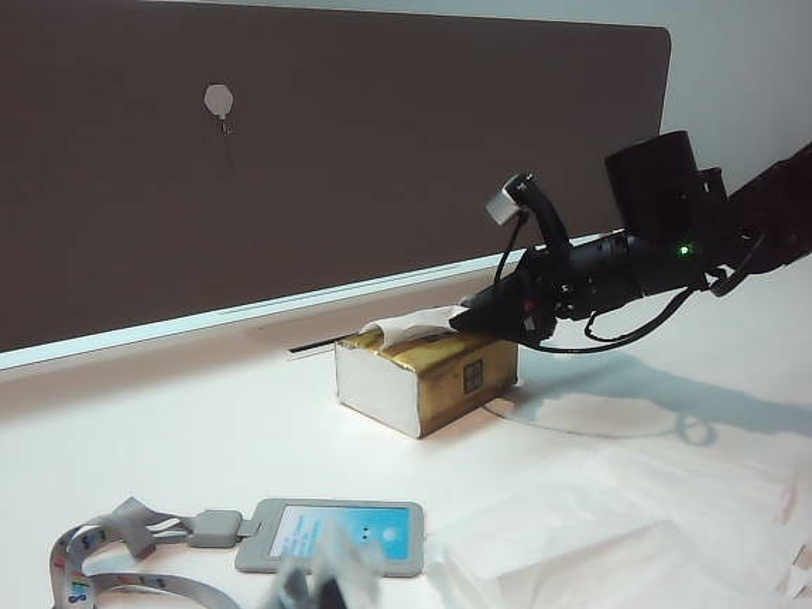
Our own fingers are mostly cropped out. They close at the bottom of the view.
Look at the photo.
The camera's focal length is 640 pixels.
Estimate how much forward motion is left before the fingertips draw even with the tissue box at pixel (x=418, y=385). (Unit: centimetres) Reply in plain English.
That'd be 34.8 cm.
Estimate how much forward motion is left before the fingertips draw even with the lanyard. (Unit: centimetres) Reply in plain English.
That'd be 21.0 cm.
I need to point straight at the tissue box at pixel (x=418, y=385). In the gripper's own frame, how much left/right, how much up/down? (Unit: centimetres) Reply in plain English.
It's 4.1 cm to the right and 18.8 cm down in the gripper's frame.
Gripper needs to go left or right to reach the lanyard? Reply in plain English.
I'd say left.
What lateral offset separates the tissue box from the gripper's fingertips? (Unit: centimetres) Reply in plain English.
Estimate: 4.1 cm to the right.
